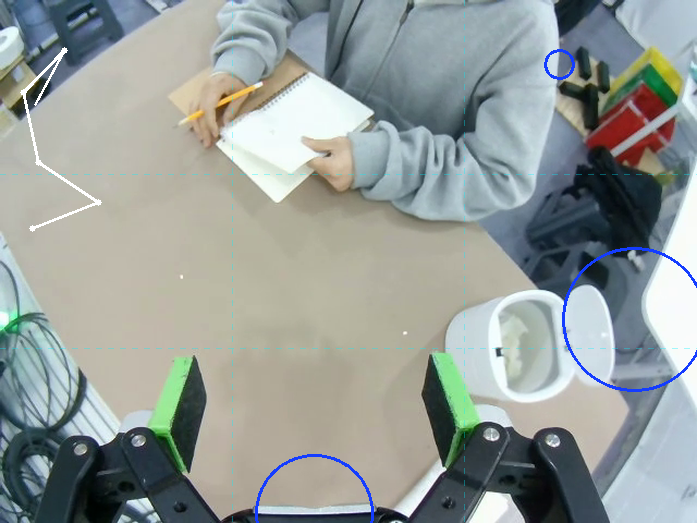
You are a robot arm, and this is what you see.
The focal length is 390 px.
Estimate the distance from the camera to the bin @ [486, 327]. 43.9 centimetres
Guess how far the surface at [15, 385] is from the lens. 55.3 centimetres
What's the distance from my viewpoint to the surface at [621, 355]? 162.8 centimetres
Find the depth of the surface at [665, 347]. 62.0 centimetres
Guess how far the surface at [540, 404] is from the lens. 55.9 centimetres
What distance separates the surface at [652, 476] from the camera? 123.0 centimetres
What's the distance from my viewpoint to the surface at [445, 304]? 56.9 centimetres
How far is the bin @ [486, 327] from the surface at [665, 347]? 53.7 centimetres
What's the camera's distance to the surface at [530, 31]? 42.5 centimetres
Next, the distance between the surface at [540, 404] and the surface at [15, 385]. 96.4 centimetres
